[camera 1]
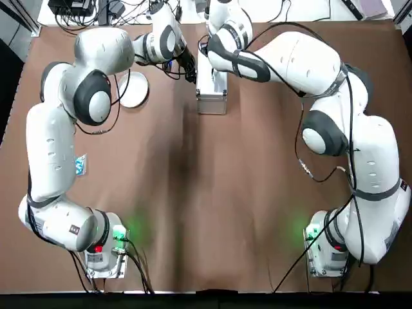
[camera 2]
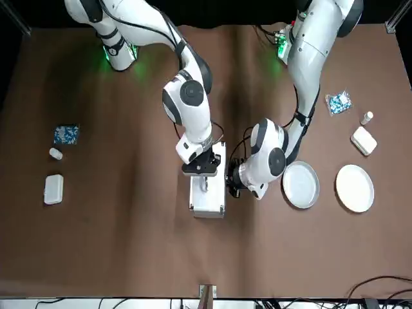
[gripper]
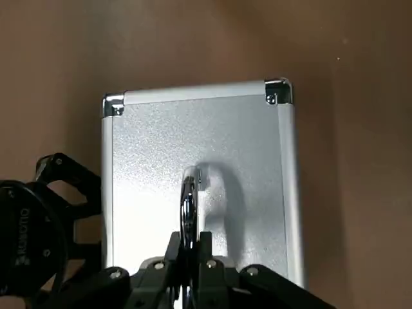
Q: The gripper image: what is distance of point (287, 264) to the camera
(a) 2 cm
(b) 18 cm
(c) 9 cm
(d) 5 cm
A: b
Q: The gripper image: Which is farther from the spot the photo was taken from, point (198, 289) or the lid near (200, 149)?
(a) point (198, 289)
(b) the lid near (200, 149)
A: b
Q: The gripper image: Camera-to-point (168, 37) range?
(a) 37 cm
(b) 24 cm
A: a
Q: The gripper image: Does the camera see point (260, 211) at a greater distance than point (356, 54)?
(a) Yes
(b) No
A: b
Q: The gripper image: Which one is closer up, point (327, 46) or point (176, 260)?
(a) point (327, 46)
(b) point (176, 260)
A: b
